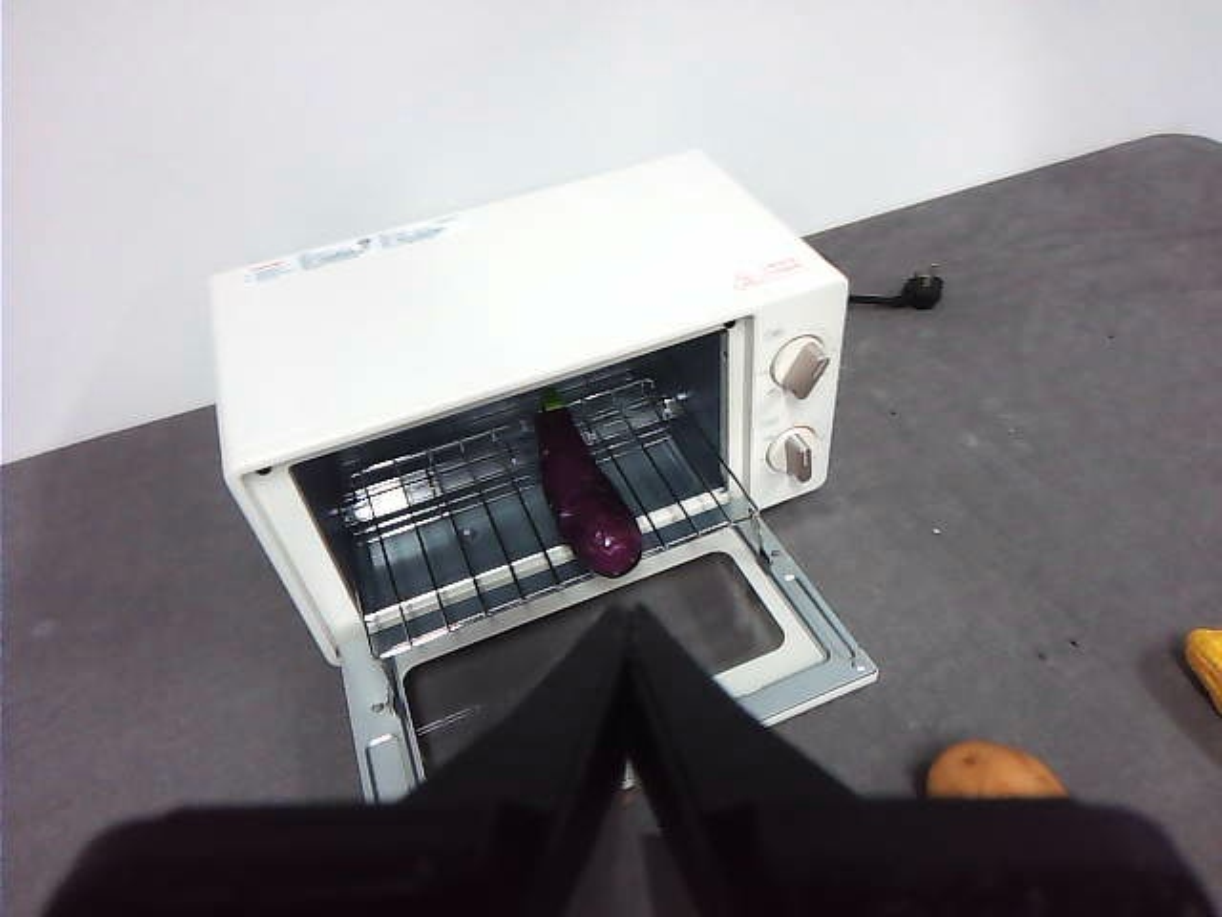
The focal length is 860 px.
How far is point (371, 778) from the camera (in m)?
0.479
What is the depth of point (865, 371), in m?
0.767
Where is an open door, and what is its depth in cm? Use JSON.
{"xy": [779, 673], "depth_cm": 50.5}
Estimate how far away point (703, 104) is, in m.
0.809
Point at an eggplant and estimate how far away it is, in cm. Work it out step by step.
Pixel: (587, 501)
Edge pixels: (551, 506), (605, 473)
Apparent size = √((605 − 551)² + (506 − 473)²) = 63 px
Physical size ≈ 4.0 cm
Distance = focal length × physical size / apparent size = 860 × 4.0 / 63 = 54.6 cm
